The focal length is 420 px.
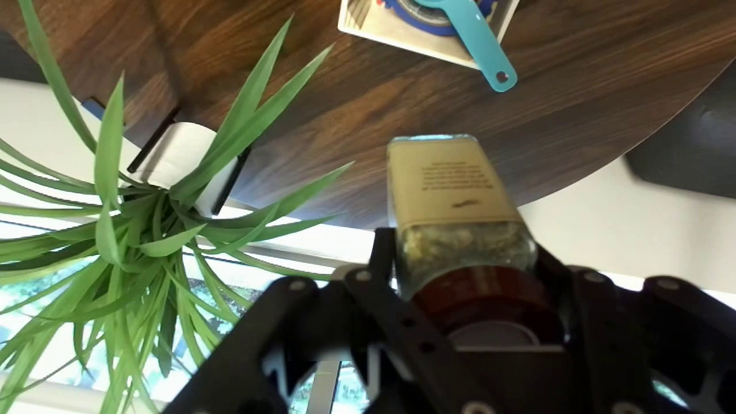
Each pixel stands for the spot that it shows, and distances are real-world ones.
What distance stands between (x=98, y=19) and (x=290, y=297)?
486 millimetres

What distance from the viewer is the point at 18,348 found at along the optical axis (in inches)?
12.63

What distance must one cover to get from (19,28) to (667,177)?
1.418m

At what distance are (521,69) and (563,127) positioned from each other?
91 millimetres

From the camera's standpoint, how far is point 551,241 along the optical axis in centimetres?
113.6

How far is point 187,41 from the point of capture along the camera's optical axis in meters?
0.454

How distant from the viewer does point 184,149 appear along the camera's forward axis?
0.479m

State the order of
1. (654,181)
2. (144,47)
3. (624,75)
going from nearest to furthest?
(624,75) < (144,47) < (654,181)

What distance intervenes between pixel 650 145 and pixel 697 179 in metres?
0.180

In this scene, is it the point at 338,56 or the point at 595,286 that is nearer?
the point at 595,286

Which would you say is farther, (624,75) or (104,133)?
(624,75)

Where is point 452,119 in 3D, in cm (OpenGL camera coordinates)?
(9.2, 10.1, -48.0)

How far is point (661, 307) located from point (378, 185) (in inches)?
18.74

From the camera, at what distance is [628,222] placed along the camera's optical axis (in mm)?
1169

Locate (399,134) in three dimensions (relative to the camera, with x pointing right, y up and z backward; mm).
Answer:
(34, 89, -506)

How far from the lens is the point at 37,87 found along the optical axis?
3.862 ft

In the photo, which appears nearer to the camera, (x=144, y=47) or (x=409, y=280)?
(x=409, y=280)

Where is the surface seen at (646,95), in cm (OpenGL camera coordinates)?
(27.6, 11.4, -42.5)

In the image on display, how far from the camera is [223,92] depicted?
0.498 metres

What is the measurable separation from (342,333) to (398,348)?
34 mm

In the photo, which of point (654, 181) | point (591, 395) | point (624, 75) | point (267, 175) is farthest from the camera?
point (654, 181)

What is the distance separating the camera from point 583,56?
0.404m

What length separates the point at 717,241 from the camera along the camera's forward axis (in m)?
1.184
